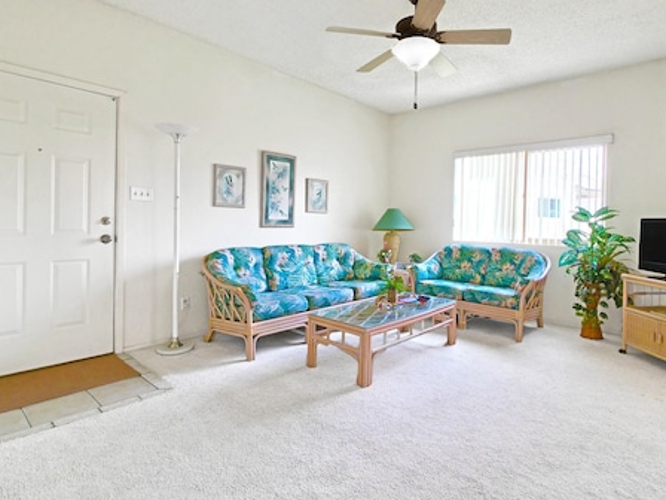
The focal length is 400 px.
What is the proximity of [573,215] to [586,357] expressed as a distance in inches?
59.8

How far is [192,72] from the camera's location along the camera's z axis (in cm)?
388

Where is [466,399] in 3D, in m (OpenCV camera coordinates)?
(0.89, 0.98, 2.60)

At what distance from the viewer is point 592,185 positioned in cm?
406

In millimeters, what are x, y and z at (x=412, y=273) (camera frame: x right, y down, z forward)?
(950, 260, 4572)

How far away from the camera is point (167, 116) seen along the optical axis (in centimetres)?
380

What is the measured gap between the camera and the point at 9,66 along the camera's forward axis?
3.00 m

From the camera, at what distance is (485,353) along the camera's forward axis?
3.48 m

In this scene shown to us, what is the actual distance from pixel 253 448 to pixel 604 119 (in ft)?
14.7

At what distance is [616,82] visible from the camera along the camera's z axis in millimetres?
3818

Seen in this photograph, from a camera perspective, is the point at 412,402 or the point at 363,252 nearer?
the point at 412,402

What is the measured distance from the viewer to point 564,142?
420 cm

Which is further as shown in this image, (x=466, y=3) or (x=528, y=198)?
(x=528, y=198)

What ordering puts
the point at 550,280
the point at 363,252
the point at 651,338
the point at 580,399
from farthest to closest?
the point at 363,252 > the point at 550,280 > the point at 651,338 > the point at 580,399

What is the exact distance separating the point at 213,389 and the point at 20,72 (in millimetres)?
2611

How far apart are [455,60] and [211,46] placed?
7.91 ft

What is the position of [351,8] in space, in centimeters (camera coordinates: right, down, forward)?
(16, -186, 298)

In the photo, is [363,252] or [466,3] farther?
[363,252]

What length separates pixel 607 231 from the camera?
12.4ft

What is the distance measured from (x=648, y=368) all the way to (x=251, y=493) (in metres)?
3.14

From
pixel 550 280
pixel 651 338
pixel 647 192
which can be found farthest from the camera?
pixel 550 280

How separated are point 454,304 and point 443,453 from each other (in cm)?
176

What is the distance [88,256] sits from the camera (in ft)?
11.4
